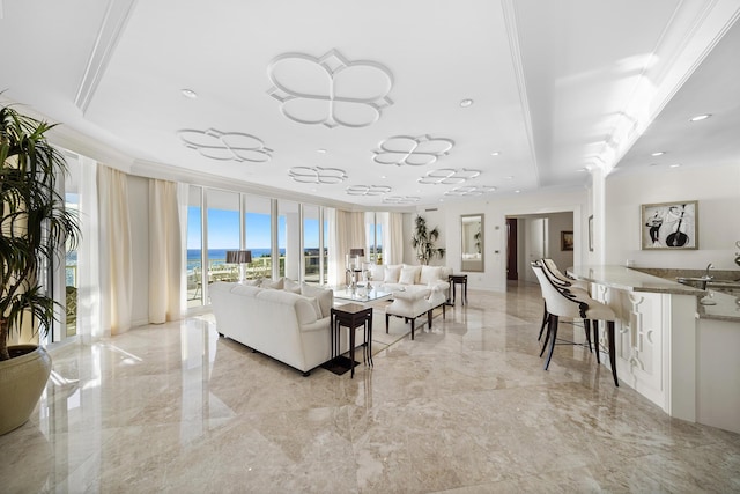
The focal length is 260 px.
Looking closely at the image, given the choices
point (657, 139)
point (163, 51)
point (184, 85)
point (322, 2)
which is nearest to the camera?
point (322, 2)

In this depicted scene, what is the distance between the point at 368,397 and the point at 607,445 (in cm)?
174

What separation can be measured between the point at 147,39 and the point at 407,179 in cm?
434

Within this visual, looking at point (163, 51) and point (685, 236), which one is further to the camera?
point (685, 236)

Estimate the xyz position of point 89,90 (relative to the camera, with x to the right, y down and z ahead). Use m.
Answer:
(-2.40, -1.34, 2.25)

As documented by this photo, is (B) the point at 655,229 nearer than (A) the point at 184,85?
No

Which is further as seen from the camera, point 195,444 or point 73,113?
point 73,113

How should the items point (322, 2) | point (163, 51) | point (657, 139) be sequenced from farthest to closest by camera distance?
point (657, 139) → point (163, 51) → point (322, 2)

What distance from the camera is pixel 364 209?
903cm

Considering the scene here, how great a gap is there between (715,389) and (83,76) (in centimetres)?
543

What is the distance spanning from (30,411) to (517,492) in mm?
3550

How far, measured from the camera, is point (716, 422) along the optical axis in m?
1.95

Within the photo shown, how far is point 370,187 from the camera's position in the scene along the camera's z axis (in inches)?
245

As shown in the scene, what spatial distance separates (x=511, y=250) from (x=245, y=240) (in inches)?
340

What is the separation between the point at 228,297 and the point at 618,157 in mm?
5309

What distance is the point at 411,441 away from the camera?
1837 mm

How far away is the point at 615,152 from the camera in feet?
11.1

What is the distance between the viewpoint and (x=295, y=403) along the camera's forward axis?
7.52 feet

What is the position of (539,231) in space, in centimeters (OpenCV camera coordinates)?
(578, -51, 895)

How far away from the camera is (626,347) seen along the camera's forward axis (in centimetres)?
264

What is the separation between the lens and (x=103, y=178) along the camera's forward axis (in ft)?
12.5

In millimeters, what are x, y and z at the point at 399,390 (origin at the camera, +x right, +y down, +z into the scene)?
(279, 1357, 2484)

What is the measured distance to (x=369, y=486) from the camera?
4.93ft
